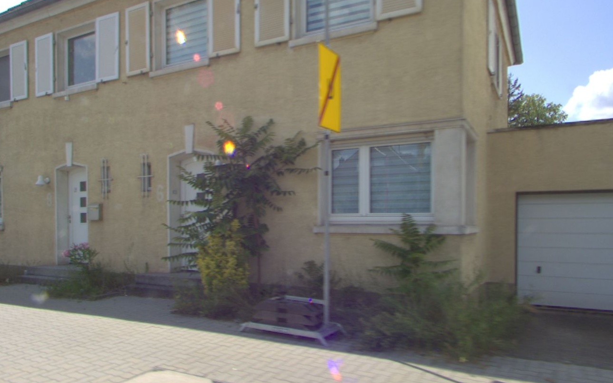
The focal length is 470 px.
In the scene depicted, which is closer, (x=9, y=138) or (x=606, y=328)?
(x=606, y=328)

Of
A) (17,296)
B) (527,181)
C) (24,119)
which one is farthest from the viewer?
(24,119)

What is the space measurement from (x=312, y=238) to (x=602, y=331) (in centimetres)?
453

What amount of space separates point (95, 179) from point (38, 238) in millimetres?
2373

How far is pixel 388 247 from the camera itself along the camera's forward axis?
6.81 meters

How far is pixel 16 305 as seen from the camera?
7.19 m

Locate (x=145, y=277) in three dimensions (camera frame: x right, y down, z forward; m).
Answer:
(-3.03, 1.55, 8.50)

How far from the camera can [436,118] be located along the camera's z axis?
6819 millimetres

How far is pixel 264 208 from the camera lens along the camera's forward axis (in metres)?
7.94

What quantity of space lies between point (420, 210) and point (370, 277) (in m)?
1.20

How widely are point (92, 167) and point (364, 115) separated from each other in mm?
6167

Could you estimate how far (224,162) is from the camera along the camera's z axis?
8334 millimetres

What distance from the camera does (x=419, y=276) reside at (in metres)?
6.52

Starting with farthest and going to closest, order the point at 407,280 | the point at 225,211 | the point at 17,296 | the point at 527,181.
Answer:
the point at 527,181, the point at 17,296, the point at 225,211, the point at 407,280

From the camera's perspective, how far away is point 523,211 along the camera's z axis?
9.29 meters

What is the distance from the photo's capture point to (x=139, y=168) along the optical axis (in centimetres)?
932

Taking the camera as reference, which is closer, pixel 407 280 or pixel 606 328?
pixel 407 280

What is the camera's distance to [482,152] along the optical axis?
335 inches

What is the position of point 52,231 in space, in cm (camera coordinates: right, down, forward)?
(-589, 88, 1045)

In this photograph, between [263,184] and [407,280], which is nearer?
[407,280]

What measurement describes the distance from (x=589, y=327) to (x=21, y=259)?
1186 centimetres

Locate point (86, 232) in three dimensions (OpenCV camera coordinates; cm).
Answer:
(-509, 90, 1045)

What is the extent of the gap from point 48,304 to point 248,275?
3.37m
